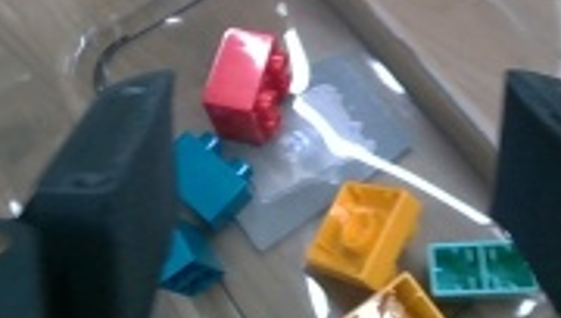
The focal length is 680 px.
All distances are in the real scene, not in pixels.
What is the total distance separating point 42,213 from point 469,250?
0.170 meters

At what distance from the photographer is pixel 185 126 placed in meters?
0.272

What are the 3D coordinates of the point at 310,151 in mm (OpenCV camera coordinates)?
(11, -3, 261)

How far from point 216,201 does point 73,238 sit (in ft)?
0.538

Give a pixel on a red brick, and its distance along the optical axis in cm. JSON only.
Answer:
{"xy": [247, 82], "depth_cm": 23.7}

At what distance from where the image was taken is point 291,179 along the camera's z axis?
257 millimetres

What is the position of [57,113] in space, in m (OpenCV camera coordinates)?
(-0.092, -0.019, 0.280)

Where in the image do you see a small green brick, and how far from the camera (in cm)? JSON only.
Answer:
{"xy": [484, 266], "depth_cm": 21.9}

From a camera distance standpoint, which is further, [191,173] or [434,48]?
[434,48]

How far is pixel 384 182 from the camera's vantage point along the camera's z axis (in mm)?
253

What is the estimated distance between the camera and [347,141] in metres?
0.260

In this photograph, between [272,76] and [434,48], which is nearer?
[272,76]

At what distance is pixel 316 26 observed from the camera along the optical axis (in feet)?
0.923

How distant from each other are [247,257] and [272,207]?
0.020m

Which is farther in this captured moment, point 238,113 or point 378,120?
point 378,120

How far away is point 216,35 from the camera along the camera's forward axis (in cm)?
28.5

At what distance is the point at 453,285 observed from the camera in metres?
0.223

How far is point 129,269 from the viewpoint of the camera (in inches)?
3.22
